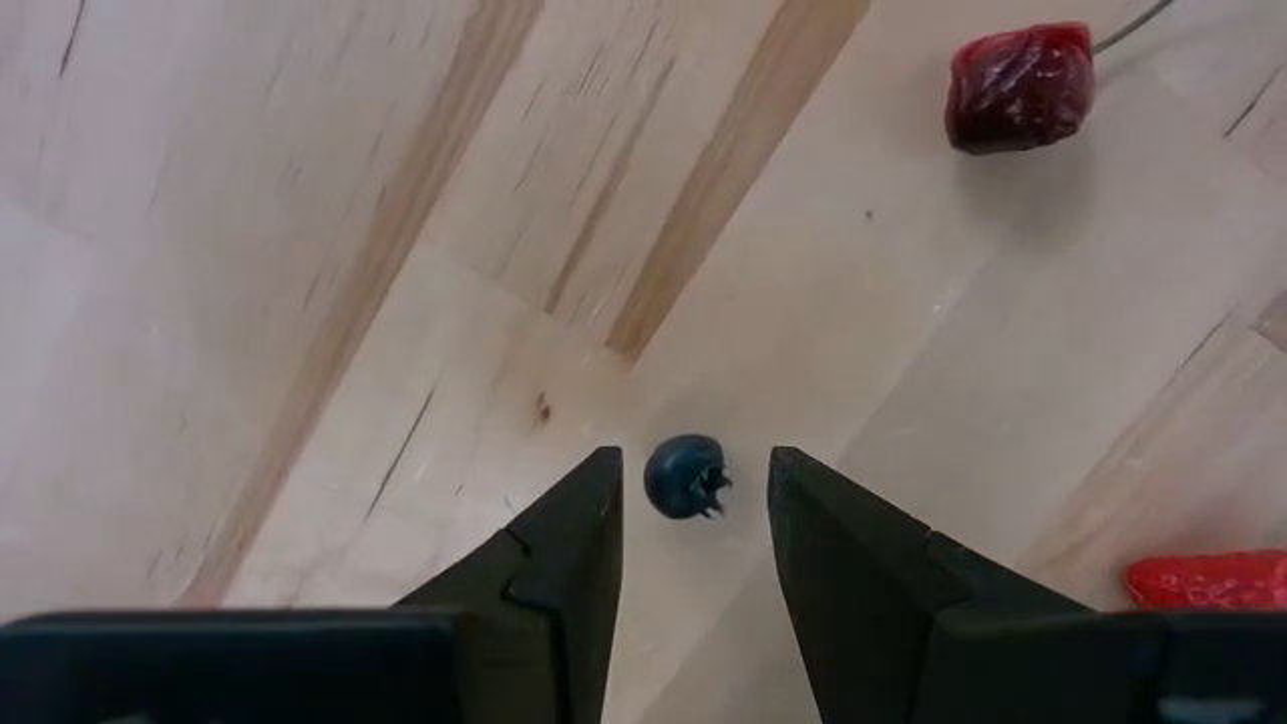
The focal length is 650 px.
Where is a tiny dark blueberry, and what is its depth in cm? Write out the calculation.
Pixel: (684, 479)
Edge pixels: (683, 436), (690, 518)
Apparent span = √((690 − 683)² + (518 − 436)²) = 82 px
Actual span ≈ 1.5 cm
Distance = focal length × actual span / apparent span = 650 × 1.5 / 82 = 11.9 cm
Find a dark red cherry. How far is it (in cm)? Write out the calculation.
Pixel: (1022, 85)
Edge pixels: (948, 96), (1094, 80)
Apparent span = √((1094 − 948)² + (96 − 80)²) = 147 px
Actual span ≈ 2.0 cm
Distance = focal length × actual span / apparent span = 650 × 2.0 / 147 = 8.8 cm
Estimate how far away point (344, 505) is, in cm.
12.4
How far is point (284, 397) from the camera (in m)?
0.12
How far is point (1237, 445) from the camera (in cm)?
12.9
